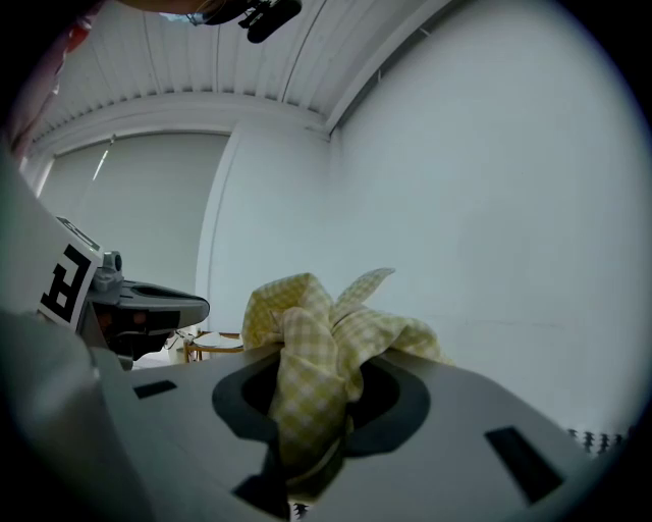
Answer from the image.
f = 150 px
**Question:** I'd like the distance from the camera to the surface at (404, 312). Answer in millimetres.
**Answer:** I'd say 620 millimetres.

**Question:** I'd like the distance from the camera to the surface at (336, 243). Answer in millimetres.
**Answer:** I'd say 1216 millimetres.

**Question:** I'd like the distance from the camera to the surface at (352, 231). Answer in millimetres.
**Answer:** I'd say 1041 millimetres.

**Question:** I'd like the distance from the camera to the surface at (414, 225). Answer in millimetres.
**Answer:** I'd say 632 millimetres.

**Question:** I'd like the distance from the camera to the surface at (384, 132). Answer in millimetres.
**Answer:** I'd say 805 millimetres.

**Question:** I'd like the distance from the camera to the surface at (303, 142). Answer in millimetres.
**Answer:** I'd say 1295 millimetres.

